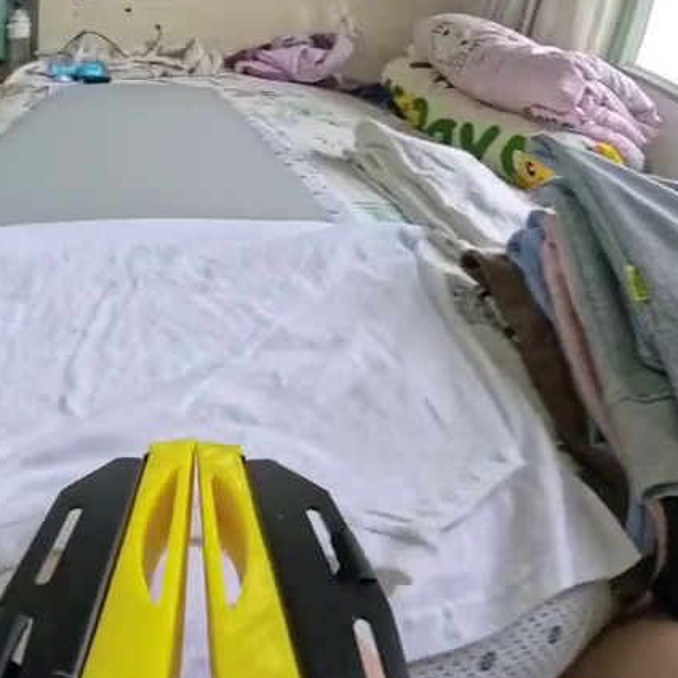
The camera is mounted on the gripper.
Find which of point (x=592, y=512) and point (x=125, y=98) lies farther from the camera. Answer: point (x=125, y=98)
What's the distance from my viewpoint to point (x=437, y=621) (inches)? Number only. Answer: 8.1
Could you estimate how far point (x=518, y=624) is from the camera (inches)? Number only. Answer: 9.4
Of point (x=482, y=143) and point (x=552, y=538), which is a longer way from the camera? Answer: point (x=482, y=143)
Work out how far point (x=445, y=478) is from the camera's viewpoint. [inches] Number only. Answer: 10.7
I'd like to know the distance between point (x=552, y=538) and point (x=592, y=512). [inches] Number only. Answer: 2.9
